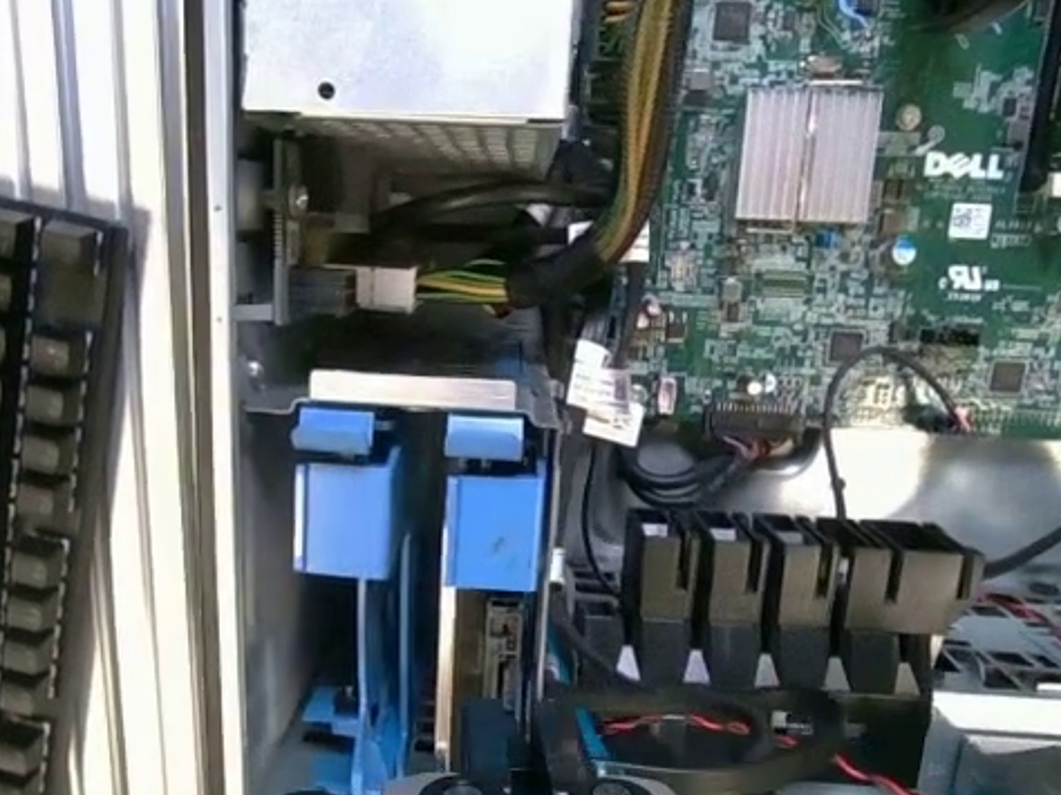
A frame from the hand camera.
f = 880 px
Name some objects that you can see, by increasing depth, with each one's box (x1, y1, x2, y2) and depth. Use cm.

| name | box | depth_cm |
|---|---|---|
| black yellow cable bundle | [419, 260, 506, 307] | 25.1 |
| silver heat sink | [734, 85, 884, 226] | 29.4 |

